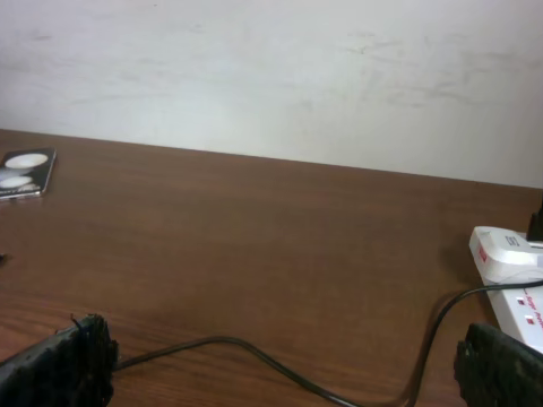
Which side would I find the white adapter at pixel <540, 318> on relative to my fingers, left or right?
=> Should be right.
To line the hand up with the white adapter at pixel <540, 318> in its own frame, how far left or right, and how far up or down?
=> Shift 20.6 centimeters right and 14.1 centimeters down.
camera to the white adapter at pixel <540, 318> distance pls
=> 30.0 centimeters from the camera.
